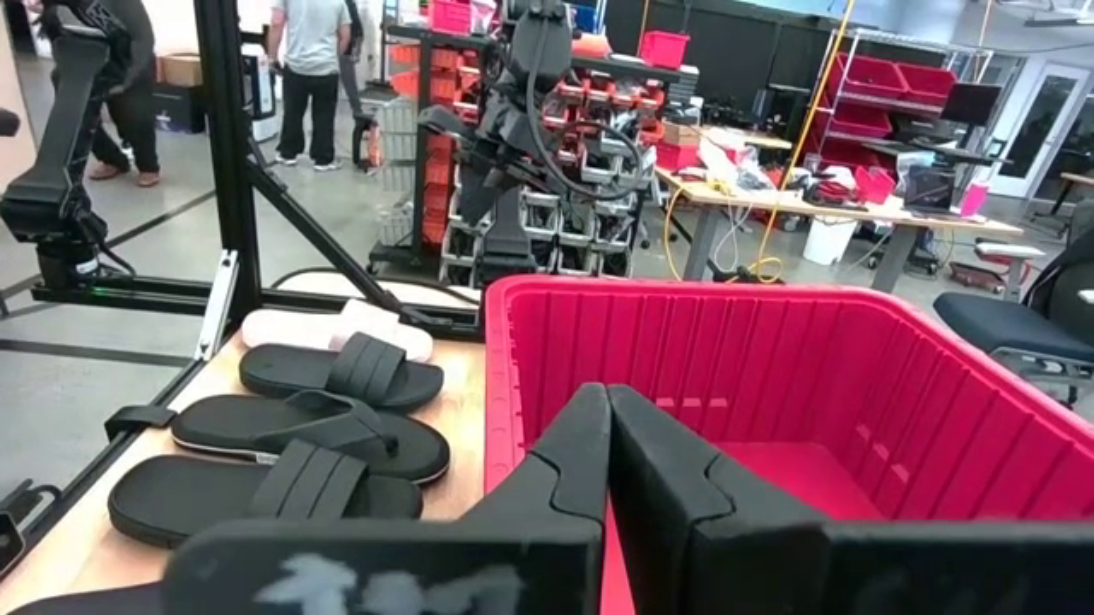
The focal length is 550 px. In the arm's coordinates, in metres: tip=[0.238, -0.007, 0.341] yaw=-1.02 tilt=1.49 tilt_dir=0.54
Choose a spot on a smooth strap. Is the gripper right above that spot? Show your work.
Smooth strap: at (310, 484)
Spot straight below the gripper: below the image
Offset right in the image ~ -0.175 m
Offset up in the image ~ 0.269 m
Image right, in the arm's axes = (cos(yaw), sin(yaw)) = (cos(-1.02), sin(-1.02)) = (0.523, -0.852)
Image up, in the arm's axes = (-sin(yaw), cos(yaw)) = (0.852, 0.523)
Move = offset right * image right + offset up * image up = -0.175 * (0.523, -0.852) + 0.269 * (0.852, 0.523) = (0.138, 0.290) m
Goal = tip + move = (0.238, -0.007) + (0.138, 0.290) = (0.376, 0.283) m
Length of the move = sqrt(0.138**2 + 0.290**2) = 0.321 m
Lined up (within 0.02 m)? 0.321 >= 0.02, so no
